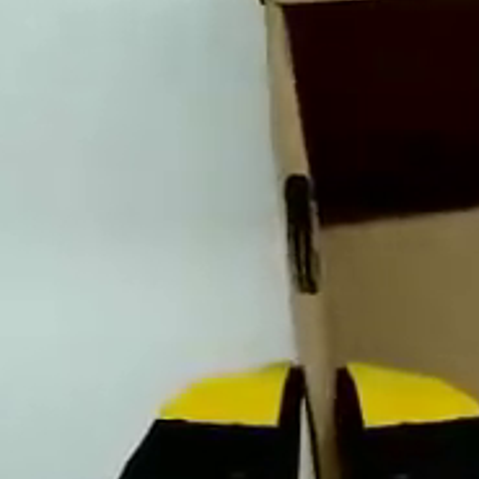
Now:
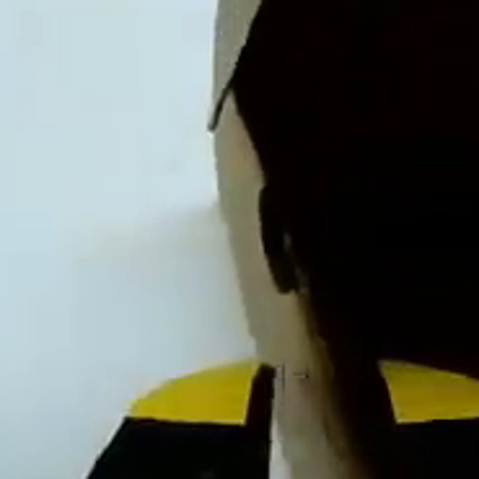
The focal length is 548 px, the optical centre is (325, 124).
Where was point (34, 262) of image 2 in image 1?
[104, 269]
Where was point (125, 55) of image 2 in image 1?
[190, 45]
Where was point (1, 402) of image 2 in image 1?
[72, 415]
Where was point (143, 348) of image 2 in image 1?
[219, 356]
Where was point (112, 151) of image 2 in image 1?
[181, 148]
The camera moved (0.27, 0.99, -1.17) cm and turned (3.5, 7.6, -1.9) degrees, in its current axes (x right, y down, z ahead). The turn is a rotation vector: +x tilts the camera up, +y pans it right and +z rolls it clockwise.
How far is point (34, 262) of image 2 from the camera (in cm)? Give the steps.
Same point in image 1: (104, 269)
Lens distortion: too large to triangulate
Depth by eye ≈ 19.1 cm
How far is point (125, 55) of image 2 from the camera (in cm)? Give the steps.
Same point in image 1: (190, 45)
Lens distortion: too large to triangulate
Depth by eye ≈ 27.8 cm
